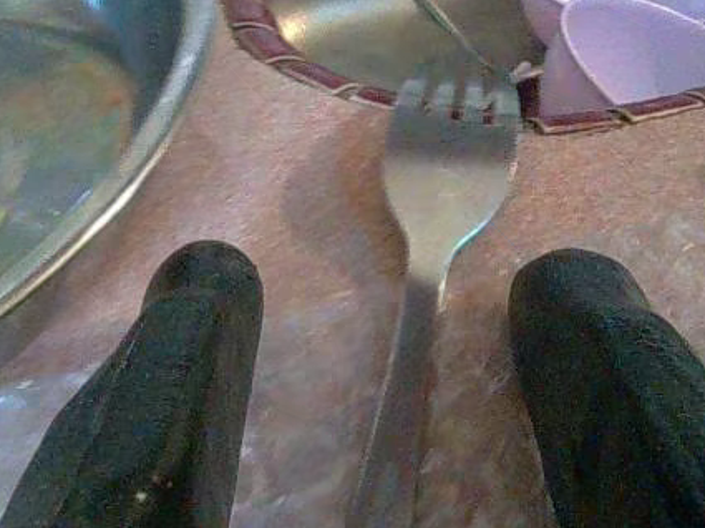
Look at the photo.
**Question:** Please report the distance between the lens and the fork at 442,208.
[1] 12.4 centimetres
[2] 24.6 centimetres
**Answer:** [1]

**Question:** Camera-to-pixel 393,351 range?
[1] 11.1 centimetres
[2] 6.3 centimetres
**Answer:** [1]

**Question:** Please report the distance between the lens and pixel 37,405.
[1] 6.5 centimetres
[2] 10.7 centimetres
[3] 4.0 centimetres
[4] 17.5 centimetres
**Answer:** [2]

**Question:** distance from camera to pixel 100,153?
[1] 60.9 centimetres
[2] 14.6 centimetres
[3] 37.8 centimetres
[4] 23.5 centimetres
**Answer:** [2]

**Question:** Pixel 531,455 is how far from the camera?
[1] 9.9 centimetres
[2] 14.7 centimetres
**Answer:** [1]

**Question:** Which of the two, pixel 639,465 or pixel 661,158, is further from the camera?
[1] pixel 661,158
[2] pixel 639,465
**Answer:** [1]

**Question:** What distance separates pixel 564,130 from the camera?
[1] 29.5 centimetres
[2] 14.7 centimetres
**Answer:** [2]

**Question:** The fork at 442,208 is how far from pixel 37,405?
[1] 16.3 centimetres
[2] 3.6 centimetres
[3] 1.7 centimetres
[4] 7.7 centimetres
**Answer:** [4]

